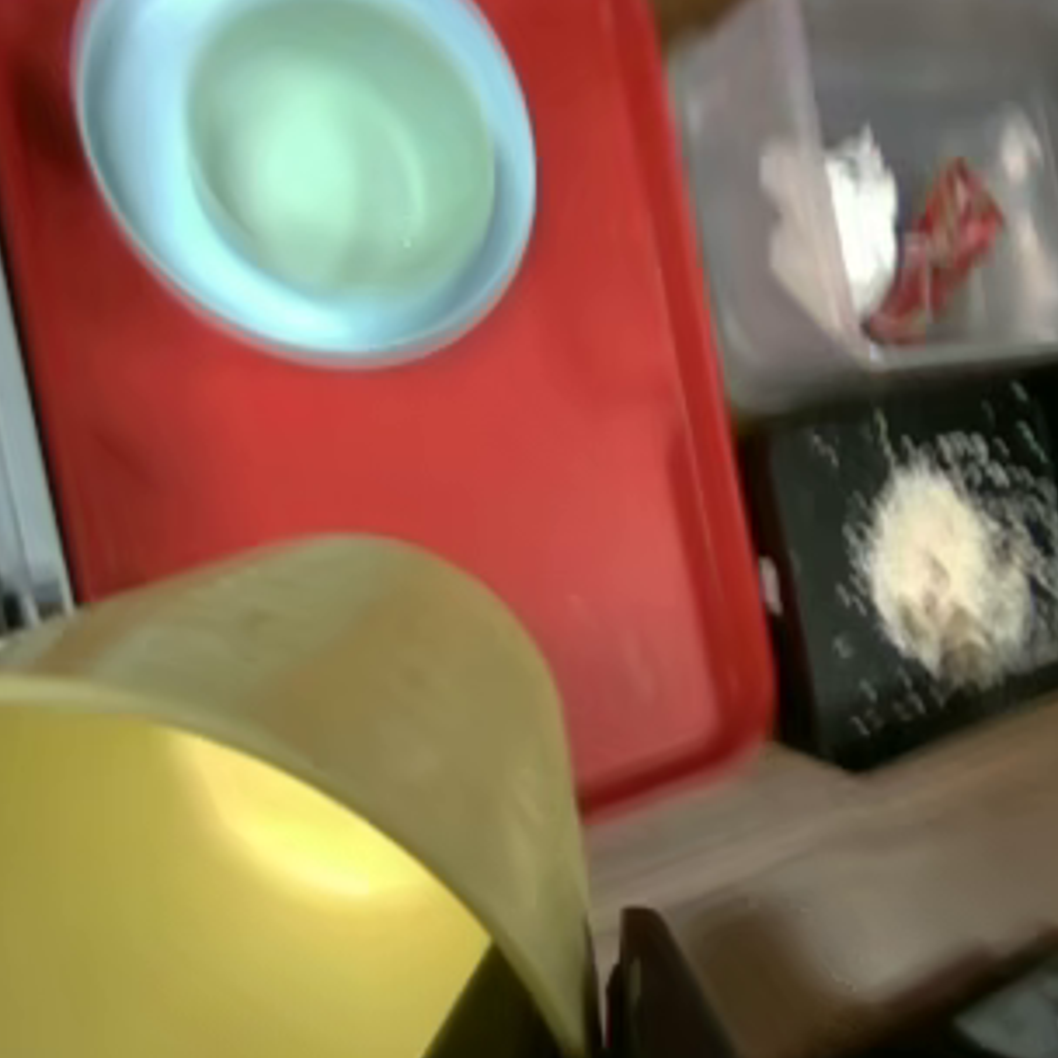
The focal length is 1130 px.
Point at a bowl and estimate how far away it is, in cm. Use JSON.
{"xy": [301, 109], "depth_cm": 45.6}
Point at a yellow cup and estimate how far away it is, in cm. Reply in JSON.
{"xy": [109, 913], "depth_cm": 13.9}
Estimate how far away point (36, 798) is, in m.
0.13
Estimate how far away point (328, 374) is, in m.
0.46
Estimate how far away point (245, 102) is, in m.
0.45
